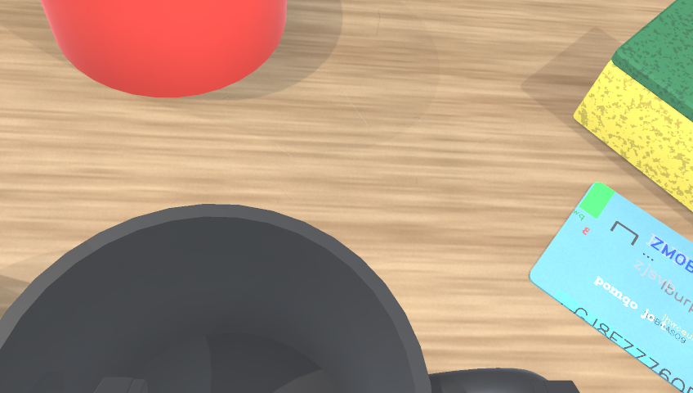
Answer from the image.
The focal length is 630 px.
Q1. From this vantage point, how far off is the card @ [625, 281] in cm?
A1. 21.6

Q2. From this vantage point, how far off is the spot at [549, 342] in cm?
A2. 20.2

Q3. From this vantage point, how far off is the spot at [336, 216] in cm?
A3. 21.7

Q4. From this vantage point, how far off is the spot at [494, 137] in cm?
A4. 24.3

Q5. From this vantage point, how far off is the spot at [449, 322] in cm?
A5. 20.1

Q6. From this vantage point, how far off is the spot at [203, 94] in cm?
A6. 23.7

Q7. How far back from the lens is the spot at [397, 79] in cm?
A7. 25.3

